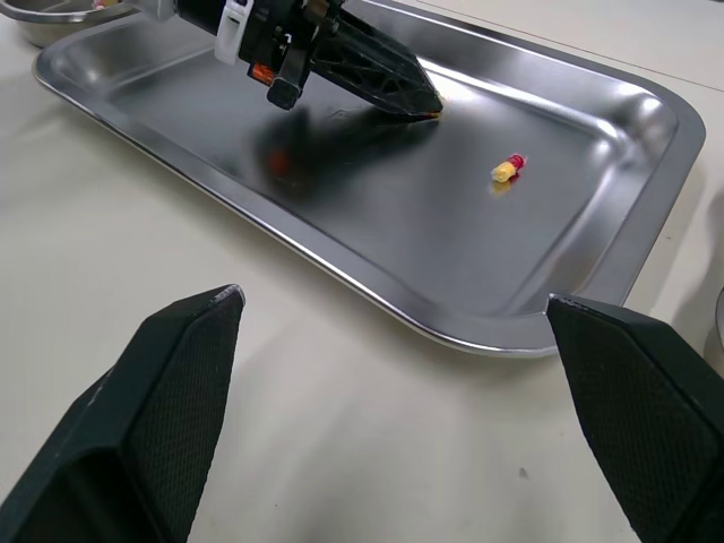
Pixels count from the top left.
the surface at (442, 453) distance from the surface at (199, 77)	253 millimetres
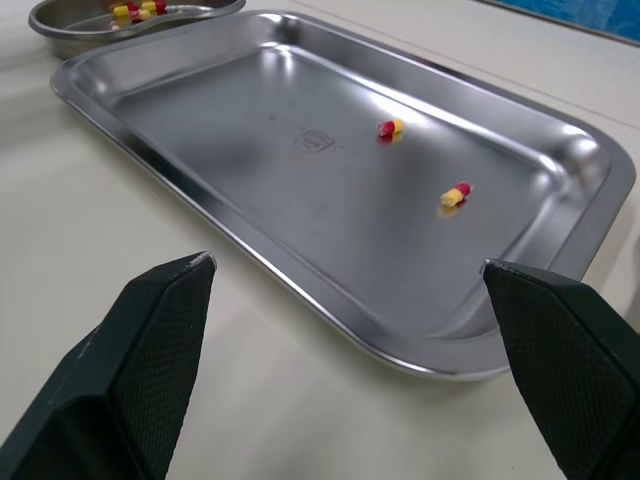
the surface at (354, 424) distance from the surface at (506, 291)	69 millimetres
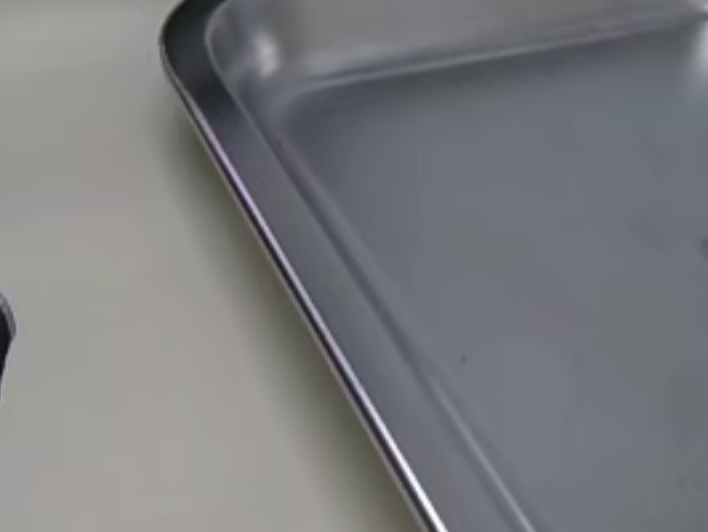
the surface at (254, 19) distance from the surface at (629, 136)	97 millimetres
